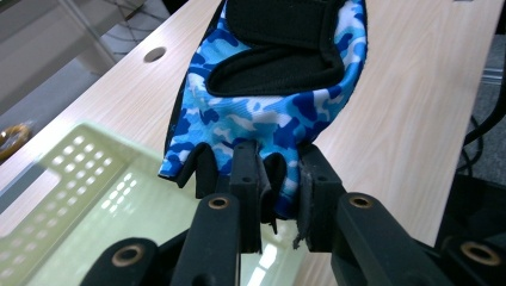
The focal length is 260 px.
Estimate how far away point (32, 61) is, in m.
1.46
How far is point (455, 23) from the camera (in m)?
0.34
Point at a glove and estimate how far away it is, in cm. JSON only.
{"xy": [276, 64], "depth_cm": 9.6}
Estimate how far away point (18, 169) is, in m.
0.41
